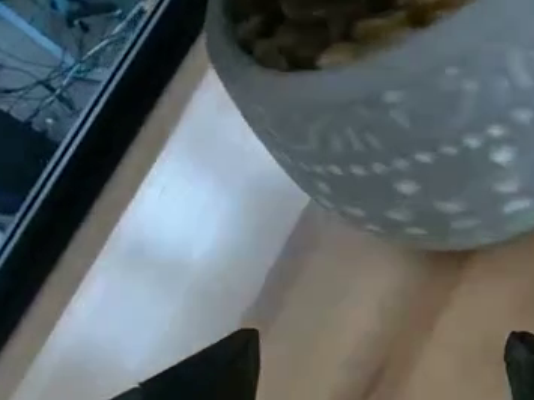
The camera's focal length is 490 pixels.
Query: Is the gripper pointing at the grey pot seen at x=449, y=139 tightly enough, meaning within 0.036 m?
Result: no
